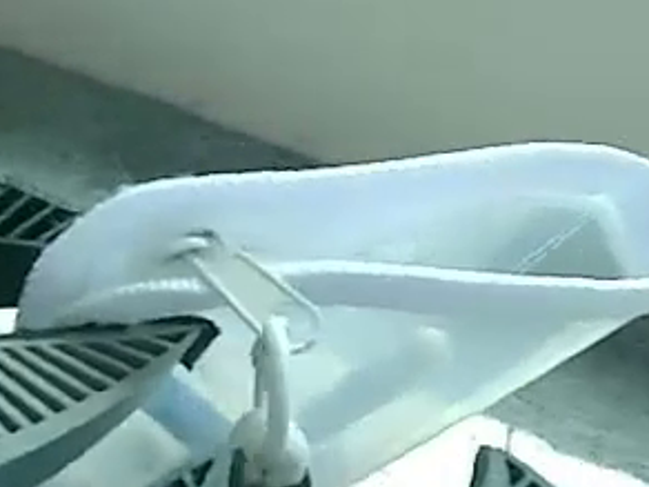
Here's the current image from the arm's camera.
Ranking the spot at <47, 127> and the spot at <56, 339> by depth, the farther comes out as the spot at <47, 127>.
In the comparison between the spot at <550, 165> and the spot at <558, 14>, the closer to the camera is the spot at <550, 165>.
In the depth comparison of the spot at <178, 58> and the spot at <623, 194>, the closer one is the spot at <623, 194>.
From where the picture was taken, the spot at <198, 123> is about 23 in away.
The estimated distance from the spot at <550, 165> to the spot at <178, 58> is 16 in.
